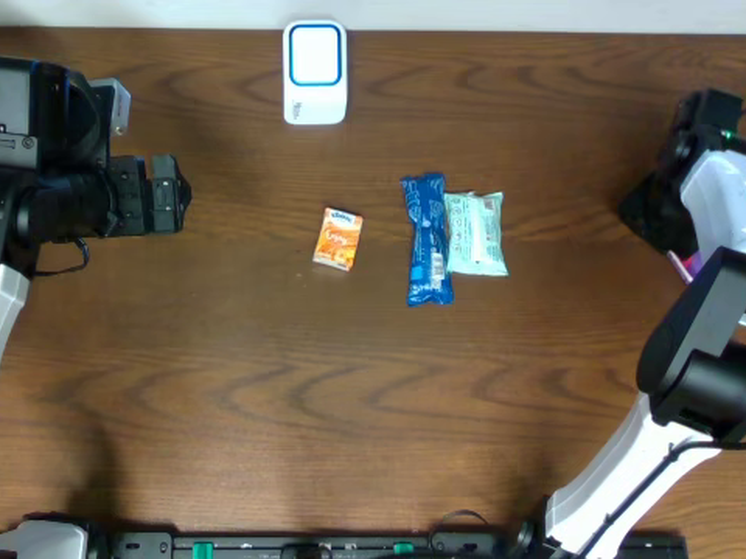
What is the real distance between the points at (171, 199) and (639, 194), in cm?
58.7
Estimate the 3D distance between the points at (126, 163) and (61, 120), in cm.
8.4
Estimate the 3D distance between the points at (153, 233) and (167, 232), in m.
0.01
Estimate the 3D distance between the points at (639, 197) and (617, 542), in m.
0.41
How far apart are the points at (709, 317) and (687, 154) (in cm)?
24.7
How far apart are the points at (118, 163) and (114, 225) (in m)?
0.05
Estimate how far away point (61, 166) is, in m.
0.54
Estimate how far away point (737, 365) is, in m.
0.52
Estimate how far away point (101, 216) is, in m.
0.57
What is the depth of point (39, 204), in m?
0.44
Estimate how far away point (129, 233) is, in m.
0.58
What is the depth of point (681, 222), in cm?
78.3
